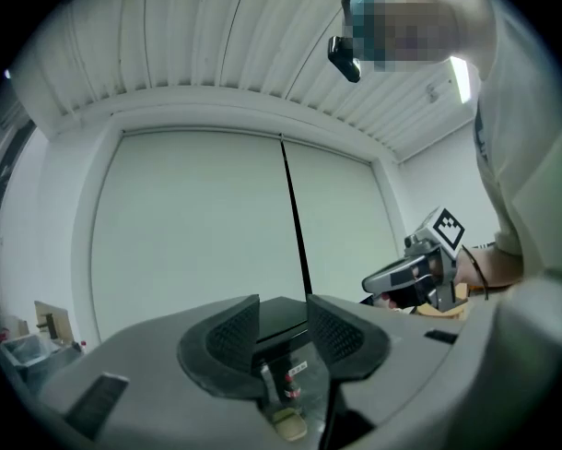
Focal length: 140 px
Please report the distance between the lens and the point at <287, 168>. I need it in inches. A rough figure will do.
56 inches.
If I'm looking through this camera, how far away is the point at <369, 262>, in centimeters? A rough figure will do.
150 centimeters or so.
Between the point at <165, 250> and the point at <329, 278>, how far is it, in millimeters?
Around 1374 millimeters, point to point.
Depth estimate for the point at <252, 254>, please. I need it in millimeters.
1058 millimeters from the camera.
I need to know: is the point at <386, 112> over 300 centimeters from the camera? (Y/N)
N
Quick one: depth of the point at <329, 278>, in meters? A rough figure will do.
About 1.22 meters.
